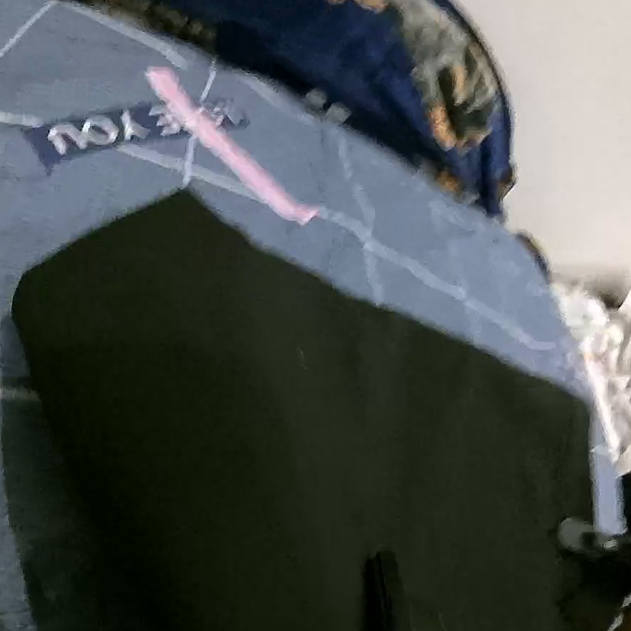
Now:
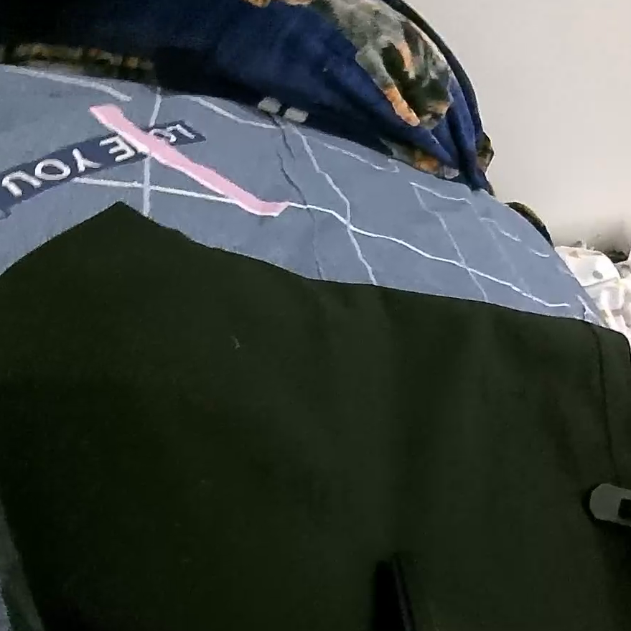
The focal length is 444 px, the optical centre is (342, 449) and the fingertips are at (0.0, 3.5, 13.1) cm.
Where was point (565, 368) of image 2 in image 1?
[538, 413]
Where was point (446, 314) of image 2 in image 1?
[442, 343]
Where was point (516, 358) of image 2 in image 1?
[498, 395]
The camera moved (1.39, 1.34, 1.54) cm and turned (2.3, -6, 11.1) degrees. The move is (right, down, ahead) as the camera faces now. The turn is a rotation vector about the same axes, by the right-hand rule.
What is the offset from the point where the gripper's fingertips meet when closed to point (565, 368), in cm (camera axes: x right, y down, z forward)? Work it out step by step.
In image 1: (538, 413)
Lens distortion: too large to triangulate
Estimated depth ~ 20.2 cm
Right of the camera ~ 11.3 cm
Down from the camera ~ -4.1 cm
Offset = (right, down, depth) - fingertips = (11.3, -4.1, 20.2) - (0.0, 3.5, 13.1) = (11.3, -7.6, 7.1) cm
Would the fingertips close on that exact spot? no
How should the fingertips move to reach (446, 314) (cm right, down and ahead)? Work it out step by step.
In image 1: (442, 343)
Lens distortion: too large to triangulate
Estimated depth ~ 18.0 cm
Right of the camera ~ 4.4 cm
Down from the camera ~ -5.7 cm
Offset = (right, down, depth) - fingertips = (4.4, -5.7, 18.0) - (0.0, 3.5, 13.1) = (4.4, -9.2, 4.9) cm
Would the fingertips close on that exact spot? no
